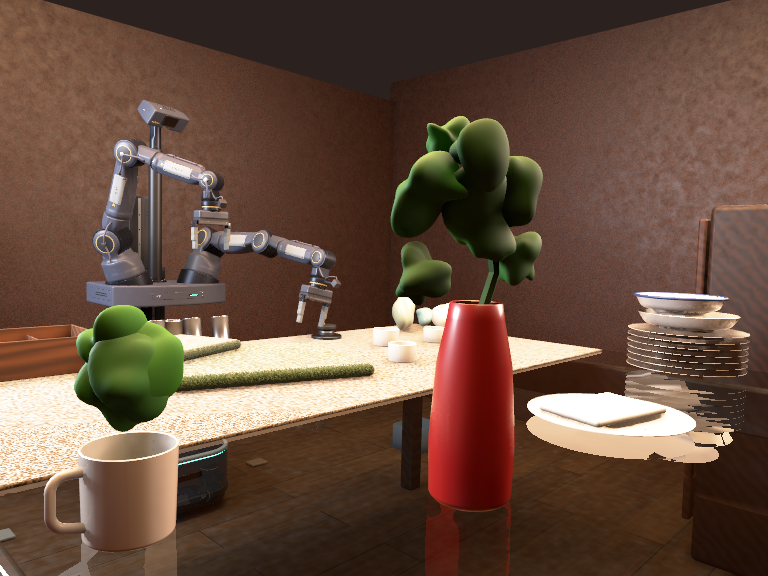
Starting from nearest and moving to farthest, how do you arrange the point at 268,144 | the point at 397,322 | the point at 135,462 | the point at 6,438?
the point at 135,462
the point at 6,438
the point at 397,322
the point at 268,144

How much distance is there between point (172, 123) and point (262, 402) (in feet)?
5.113

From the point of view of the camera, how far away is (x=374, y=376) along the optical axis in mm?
1514

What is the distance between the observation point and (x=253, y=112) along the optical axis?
366.4 cm

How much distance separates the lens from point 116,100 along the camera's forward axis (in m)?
3.078

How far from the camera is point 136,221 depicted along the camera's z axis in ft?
8.032

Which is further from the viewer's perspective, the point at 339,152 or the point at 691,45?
the point at 339,152

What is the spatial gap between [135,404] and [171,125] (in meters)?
1.983

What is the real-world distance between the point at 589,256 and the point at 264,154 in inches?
81.56

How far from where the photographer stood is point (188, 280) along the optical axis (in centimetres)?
239.3

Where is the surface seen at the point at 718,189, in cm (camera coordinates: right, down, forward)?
(168.7, -49.7, 301.1)

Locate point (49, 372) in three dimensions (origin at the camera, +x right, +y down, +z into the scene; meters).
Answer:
(-0.792, 0.200, 1.414)

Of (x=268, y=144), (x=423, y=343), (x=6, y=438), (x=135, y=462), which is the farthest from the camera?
(x=268, y=144)

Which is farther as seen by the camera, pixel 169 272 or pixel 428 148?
pixel 169 272

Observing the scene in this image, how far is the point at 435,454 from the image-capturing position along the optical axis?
770 mm

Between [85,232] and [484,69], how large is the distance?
8.693ft

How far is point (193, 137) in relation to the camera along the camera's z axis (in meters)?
3.393

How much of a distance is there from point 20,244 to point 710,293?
293.7 cm

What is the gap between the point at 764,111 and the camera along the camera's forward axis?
2.864m

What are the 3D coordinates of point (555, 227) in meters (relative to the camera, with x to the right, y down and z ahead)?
(1.046, -0.369, 3.640)

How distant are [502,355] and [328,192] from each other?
3500 millimetres

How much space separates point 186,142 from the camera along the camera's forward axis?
3365 millimetres

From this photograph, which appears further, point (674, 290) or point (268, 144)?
point (268, 144)
